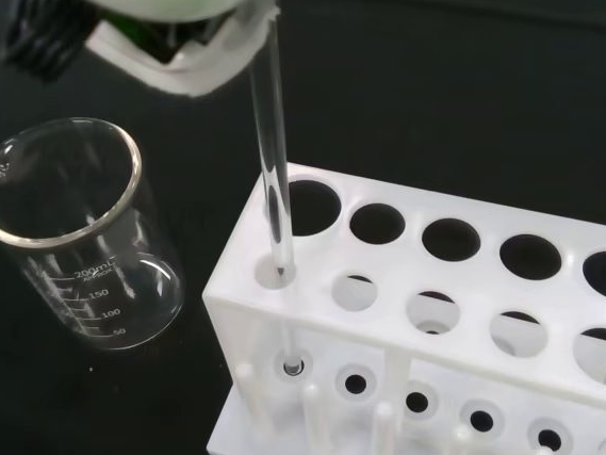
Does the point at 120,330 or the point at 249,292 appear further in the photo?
the point at 120,330

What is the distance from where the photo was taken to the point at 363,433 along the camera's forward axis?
286 millimetres

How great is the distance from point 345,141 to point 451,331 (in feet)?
0.647

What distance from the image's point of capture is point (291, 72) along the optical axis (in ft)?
1.431

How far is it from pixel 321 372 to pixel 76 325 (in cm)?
11.6

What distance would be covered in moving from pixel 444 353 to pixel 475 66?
0.863 ft

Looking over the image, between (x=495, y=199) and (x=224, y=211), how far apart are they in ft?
0.498

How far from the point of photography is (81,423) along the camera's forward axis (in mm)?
302

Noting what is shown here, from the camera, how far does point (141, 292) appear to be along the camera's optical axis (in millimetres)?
297

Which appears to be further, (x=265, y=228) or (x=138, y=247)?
(x=138, y=247)

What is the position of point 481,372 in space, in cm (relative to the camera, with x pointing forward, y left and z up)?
(21.6, -5.9, -4.8)

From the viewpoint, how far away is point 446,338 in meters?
0.220

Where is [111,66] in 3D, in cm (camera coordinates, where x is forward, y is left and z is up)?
(45.3, 13.3, 11.2)

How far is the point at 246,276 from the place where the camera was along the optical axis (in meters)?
0.242

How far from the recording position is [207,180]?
15.16 inches

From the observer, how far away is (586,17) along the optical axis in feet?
1.462

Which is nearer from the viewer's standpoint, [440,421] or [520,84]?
[440,421]
